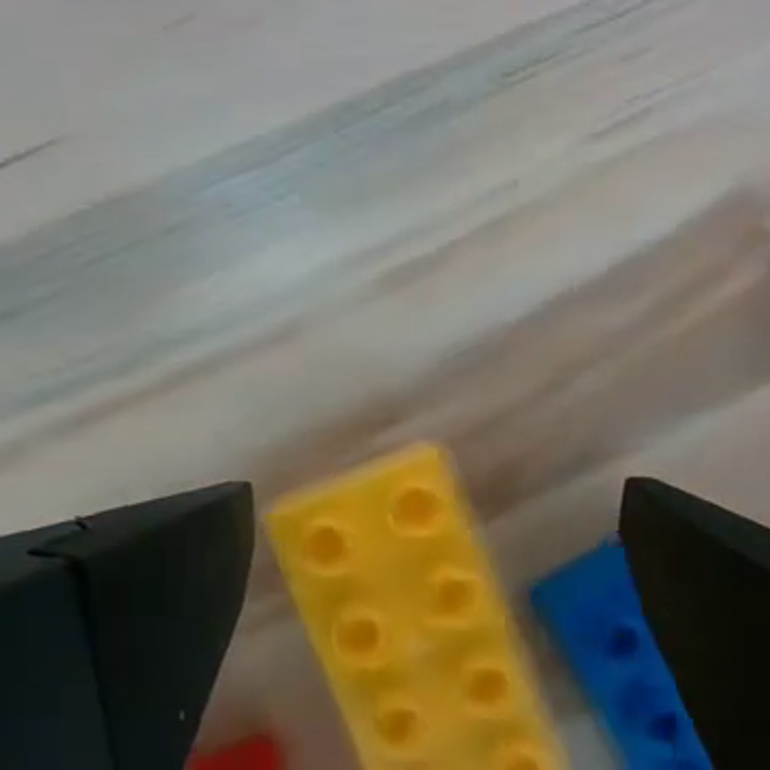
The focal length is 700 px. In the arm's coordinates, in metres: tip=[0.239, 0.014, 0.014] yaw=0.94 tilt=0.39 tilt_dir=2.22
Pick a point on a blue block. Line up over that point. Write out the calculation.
Blue block: at (606, 655)
Going straight down, the gripper lands at: (426, 502)
Gap right in the picture ≈ 0.039 m
Gap up in the picture ≈ -0.032 m
Picture right, in the arm's axes = (cos(yaw), sin(yaw)) = (cos(0.94), sin(0.94)) = (0.590, 0.808)
Picture up, in the arm's axes = (-sin(yaw), cos(yaw)) = (-0.808, 0.590)
Move = gap right · picture right + gap up · picture up = 0.039 · (0.590, 0.808) + (-0.032) · (-0.808, 0.590) = (0.049, 0.013) m
Goal = tip + move = (0.239, 0.014) + (0.049, 0.013) = (0.288, 0.027) m
Length of the move = √(0.049² + 0.013²) = 0.051 m
Lined up to begin with (within 0.02 m)? 0.051 ≥ 0.02, so no
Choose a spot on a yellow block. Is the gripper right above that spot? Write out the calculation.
Yellow block: at (407, 621)
Going straight down, the gripper lands at: (426, 502)
Gap right in the picture ≈ -0.004 m
Gap up in the picture ≈ -0.020 m
Picture right, in the arm's axes = (cos(yaw), sin(yaw)) = (cos(0.94), sin(0.94)) = (0.590, 0.808)
Picture up, in the arm's axes = (-sin(yaw), cos(yaw)) = (-0.808, 0.590)
Move = gap right · picture right + gap up · picture up = -0.004 · (0.590, 0.808) + (-0.020) · (-0.808, 0.590) = (0.014, -0.015) m
Goal = tip + move = (0.239, 0.014) + (0.014, -0.015) = (0.253, -0.001) m
Length of the move = √(0.014² + (-0.015)²) = 0.021 m
Lined up (within 0.02 m)? 0.021 ≥ 0.02, so no
